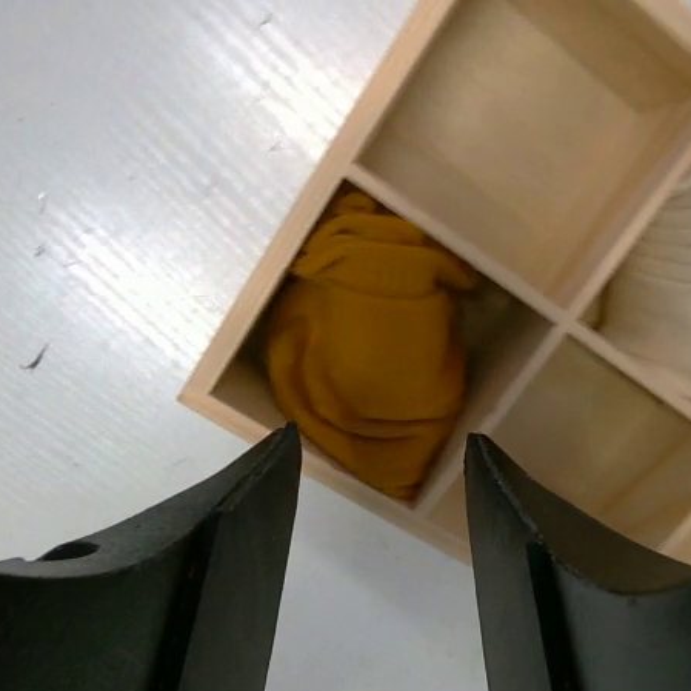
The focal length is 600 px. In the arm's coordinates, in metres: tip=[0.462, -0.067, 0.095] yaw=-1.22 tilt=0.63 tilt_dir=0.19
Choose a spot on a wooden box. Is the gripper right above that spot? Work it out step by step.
Wooden box: pixel (528, 130)
Going straight down, the gripper lands at: (375, 410)
Offset right in the image ≈ 0.055 m
Offset up in the image ≈ 0.082 m
Image right, in the arm's axes = (cos(yaw), sin(yaw)) = (cos(-1.22), sin(-1.22)) = (0.344, -0.939)
Image up, in the arm's axes = (-sin(yaw), cos(yaw)) = (0.939, 0.344)
Move = offset right × image right + offset up × image up = 0.055 × (0.344, -0.939) + 0.082 × (0.939, 0.344) = (0.096, -0.023) m
Goal = tip + move = (0.462, -0.067) + (0.096, -0.023) = (0.558, -0.090) m
Distance to move = √(0.096² + (-0.023)²) = 0.099 m
Lined up (within 0.02 m)? 0.099 ≥ 0.02, so no
